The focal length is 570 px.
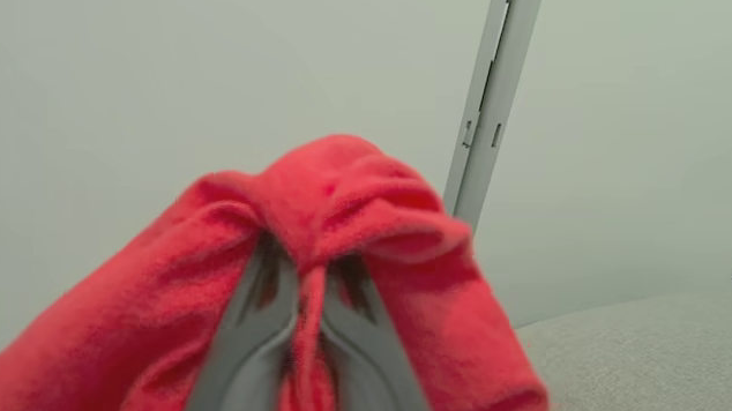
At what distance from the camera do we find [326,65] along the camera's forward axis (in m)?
0.632

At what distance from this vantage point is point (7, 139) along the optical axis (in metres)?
0.468

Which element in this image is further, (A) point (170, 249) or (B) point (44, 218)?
(B) point (44, 218)

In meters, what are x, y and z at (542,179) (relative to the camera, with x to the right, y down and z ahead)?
(0.274, -0.041, 0.926)

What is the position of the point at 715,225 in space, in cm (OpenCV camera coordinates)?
(75.0, 4.3, 130.9)

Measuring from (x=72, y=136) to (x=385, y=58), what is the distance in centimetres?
36.1

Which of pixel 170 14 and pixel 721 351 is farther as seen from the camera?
pixel 721 351

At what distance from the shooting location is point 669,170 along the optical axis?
1.118m

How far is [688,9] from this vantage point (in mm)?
954

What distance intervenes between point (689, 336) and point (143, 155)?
587mm

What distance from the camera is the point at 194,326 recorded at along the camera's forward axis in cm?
8.5

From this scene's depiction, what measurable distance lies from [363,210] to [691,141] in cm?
118.7

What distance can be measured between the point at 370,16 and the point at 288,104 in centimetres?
13.6

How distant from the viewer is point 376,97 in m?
0.691

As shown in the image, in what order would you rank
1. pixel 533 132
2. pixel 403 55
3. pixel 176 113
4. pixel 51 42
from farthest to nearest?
1. pixel 533 132
2. pixel 403 55
3. pixel 176 113
4. pixel 51 42

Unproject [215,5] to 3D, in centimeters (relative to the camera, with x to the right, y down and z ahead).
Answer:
(-14.4, -19.5, 53.2)

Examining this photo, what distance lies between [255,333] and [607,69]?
0.942 meters

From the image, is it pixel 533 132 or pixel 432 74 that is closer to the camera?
pixel 432 74

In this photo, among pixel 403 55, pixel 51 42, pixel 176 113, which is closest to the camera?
pixel 51 42

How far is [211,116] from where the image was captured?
57.5 centimetres

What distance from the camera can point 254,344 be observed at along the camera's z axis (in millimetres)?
75

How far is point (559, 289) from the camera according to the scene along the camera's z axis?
108.1 cm

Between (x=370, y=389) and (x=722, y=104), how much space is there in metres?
1.259
